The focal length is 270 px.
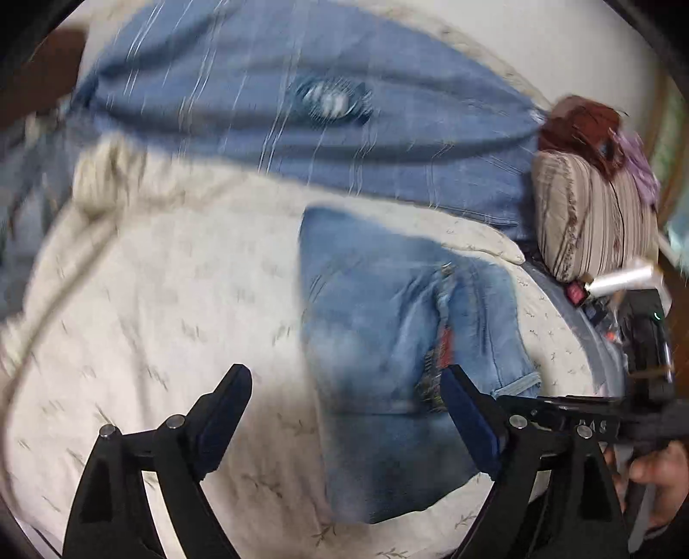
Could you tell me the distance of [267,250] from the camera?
25.4 centimetres

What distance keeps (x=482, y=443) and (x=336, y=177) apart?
1.428 feet

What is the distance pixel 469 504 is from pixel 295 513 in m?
0.119

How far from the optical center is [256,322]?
188mm

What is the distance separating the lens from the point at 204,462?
0.060 meters

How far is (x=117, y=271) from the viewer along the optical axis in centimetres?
18.3

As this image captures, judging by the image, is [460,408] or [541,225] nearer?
[460,408]

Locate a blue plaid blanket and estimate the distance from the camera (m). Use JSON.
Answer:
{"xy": [344, 128], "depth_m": 0.389}

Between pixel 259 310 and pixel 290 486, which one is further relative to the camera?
pixel 259 310

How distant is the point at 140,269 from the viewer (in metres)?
0.193

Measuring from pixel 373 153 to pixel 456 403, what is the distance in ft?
1.471

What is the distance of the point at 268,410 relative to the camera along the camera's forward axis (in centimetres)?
14.5

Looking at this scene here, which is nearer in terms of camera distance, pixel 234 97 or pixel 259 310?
pixel 259 310

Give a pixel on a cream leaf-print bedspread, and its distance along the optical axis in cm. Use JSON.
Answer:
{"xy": [172, 280], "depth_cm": 19.6}

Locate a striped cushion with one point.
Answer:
(594, 214)

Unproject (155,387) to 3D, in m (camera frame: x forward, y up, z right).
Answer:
(0.131, -0.059, -0.121)

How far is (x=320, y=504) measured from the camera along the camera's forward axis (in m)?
0.115

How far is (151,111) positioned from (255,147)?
0.692 feet

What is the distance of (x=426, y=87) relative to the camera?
0.398 m

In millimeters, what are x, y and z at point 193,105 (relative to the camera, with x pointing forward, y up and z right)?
(290, 304, -241)
